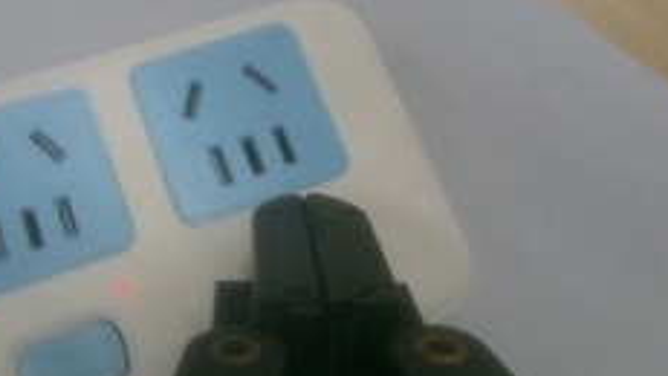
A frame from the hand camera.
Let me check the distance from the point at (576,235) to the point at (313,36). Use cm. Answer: Roughly 8 cm.
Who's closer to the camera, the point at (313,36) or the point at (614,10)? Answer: The point at (313,36).
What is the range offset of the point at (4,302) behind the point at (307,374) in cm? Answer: Roughly 2 cm.
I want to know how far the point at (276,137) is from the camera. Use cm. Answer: Roughly 12 cm.
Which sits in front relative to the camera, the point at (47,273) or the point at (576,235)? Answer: The point at (47,273).
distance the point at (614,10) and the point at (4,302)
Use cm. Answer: Roughly 20 cm.
